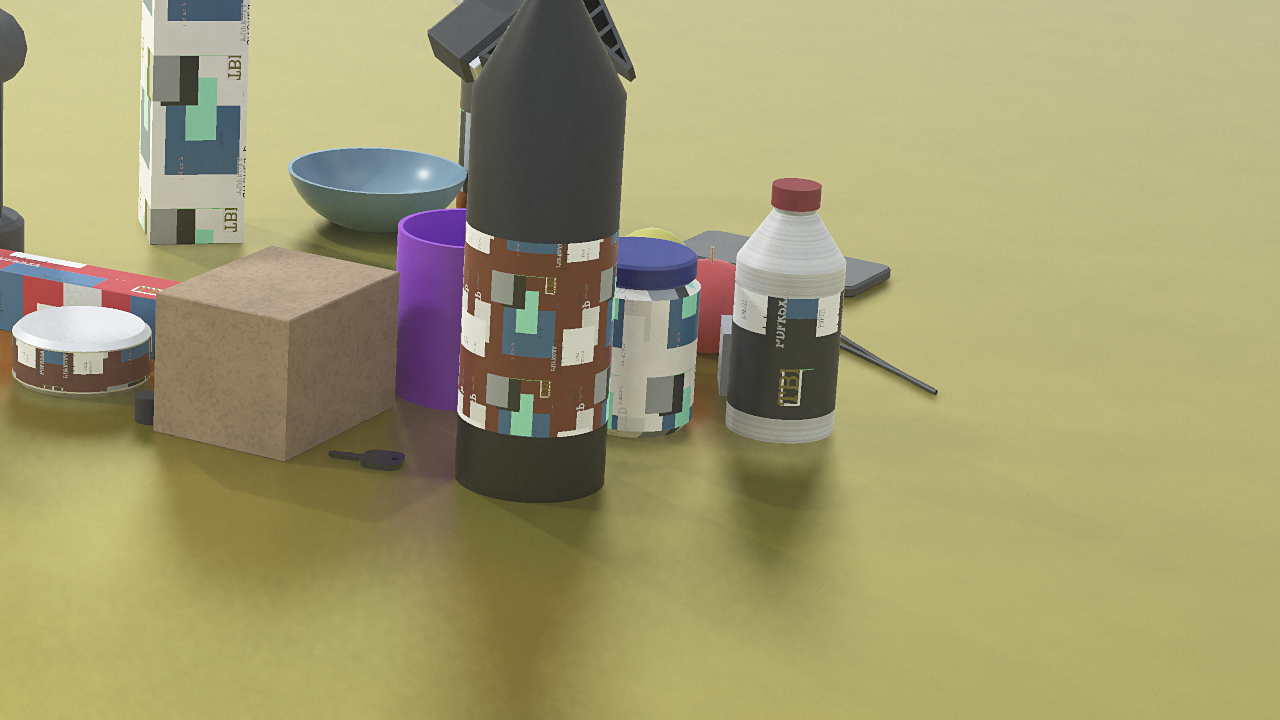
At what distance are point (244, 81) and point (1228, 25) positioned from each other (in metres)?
1.259

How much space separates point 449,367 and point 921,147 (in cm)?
80.6

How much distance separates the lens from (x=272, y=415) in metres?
2.120

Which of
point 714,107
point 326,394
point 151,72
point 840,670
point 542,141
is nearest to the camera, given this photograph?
point 840,670

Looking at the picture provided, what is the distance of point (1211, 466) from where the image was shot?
2.216 meters

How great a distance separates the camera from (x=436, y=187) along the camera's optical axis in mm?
2653

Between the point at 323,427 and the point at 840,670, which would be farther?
the point at 323,427

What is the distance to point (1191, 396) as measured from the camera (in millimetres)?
2347

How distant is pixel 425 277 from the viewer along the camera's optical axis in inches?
87.14

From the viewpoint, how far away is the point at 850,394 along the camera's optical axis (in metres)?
2.309

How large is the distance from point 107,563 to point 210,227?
622mm

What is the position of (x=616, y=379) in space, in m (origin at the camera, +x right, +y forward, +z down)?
(-0.014, 2.188, 0.012)

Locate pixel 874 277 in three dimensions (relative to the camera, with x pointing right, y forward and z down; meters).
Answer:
(0.164, 2.540, -0.058)

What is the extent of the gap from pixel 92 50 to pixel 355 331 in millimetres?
990

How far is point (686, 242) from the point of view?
2.593 m

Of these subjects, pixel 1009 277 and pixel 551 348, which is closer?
pixel 551 348

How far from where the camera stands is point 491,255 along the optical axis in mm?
2049

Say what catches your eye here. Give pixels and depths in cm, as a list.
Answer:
- can (81, 351): 220.1 cm
- jar (653, 338): 218.0 cm
